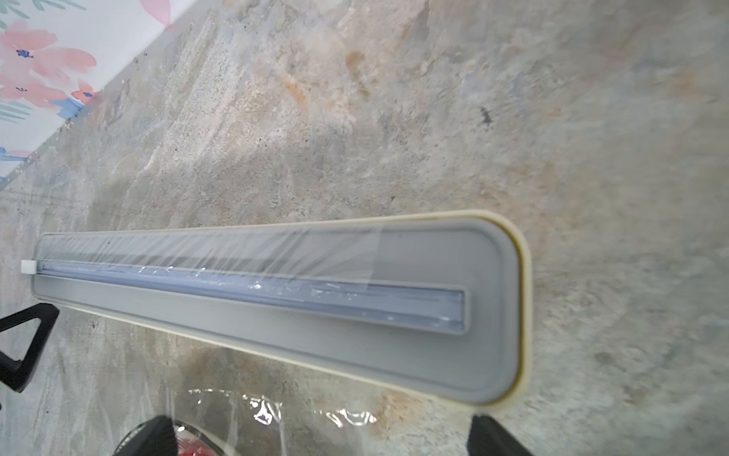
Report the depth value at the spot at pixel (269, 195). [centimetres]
Around 22.3 cm.
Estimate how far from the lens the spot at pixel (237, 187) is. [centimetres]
Approximately 23.9 cm.
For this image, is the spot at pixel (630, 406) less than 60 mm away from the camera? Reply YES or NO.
NO.
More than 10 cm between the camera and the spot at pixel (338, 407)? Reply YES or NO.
YES.
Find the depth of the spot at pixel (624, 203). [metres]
Roughly 0.142 m from the viewpoint.
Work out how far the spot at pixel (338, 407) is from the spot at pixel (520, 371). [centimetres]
12.3 cm
